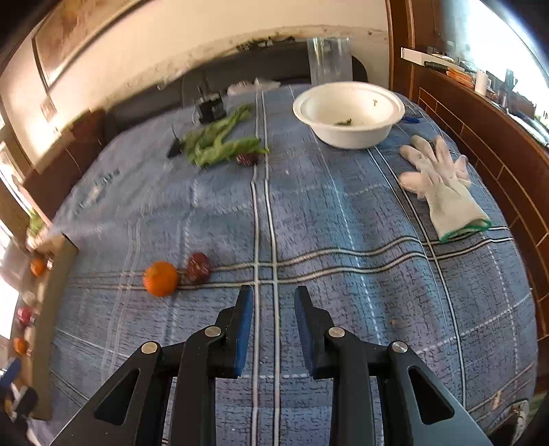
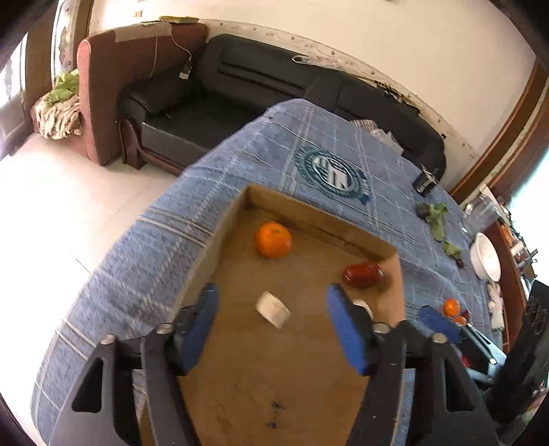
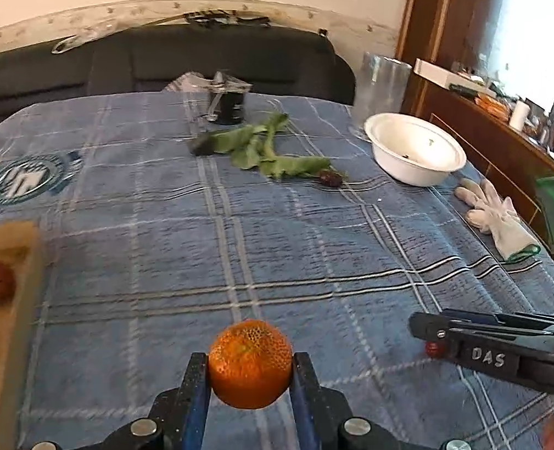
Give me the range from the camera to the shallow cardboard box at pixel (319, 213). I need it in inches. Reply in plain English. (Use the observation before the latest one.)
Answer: 8.9in from the camera.
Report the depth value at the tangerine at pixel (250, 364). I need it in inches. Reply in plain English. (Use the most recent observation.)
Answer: Depth: 4.0in.
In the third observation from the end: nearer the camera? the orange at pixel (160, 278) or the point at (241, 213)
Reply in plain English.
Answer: The orange at pixel (160, 278) is closer.
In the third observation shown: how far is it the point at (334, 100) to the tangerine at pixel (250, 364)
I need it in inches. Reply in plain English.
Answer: roughly 53.2in
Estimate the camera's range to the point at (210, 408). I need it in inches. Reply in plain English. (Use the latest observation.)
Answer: It's roughly 6.5in from the lens.
